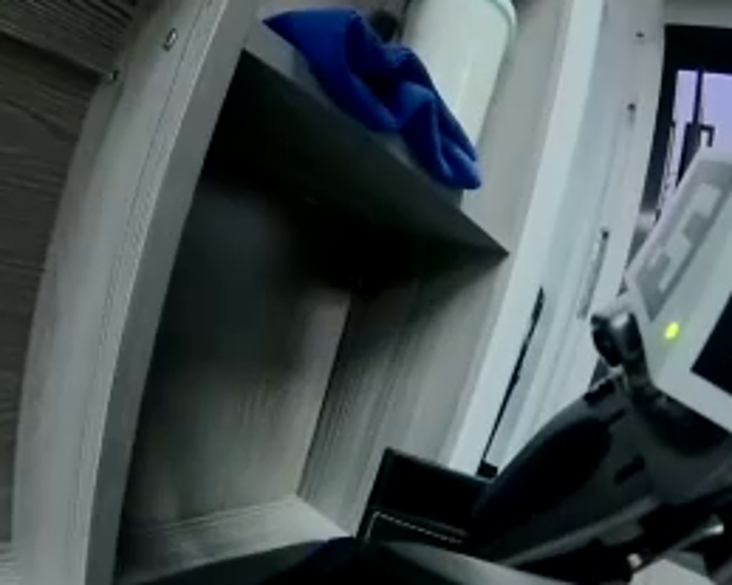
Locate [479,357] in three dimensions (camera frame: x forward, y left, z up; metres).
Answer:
(0.310, -0.085, -0.048)

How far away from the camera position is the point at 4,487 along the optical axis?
183 mm

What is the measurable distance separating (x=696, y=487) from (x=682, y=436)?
20 millimetres

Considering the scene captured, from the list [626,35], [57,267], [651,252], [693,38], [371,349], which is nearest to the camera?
[651,252]

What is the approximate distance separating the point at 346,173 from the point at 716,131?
2.87 meters

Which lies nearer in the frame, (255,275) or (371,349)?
(255,275)

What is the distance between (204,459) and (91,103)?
252 mm

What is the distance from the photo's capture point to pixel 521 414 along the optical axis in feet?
5.40

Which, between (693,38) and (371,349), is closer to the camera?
(371,349)

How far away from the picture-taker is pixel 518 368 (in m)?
1.83

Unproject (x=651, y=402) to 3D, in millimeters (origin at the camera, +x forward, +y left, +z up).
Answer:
(131, -101, -37)

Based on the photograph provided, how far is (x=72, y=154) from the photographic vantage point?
190 mm

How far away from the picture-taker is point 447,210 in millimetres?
246

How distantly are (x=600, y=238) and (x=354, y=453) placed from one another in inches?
59.40

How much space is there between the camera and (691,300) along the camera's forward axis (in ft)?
0.30

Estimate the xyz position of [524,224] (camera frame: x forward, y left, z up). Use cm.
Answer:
(31.2, -11.9, 5.2)

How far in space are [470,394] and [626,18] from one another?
1895 mm

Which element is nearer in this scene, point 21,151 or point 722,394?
point 722,394

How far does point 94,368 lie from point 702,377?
0.553ft

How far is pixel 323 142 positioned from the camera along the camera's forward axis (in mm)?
189

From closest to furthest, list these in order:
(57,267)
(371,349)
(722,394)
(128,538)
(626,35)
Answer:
1. (722,394)
2. (57,267)
3. (128,538)
4. (371,349)
5. (626,35)

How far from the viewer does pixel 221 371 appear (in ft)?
0.97

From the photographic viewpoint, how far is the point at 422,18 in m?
0.29
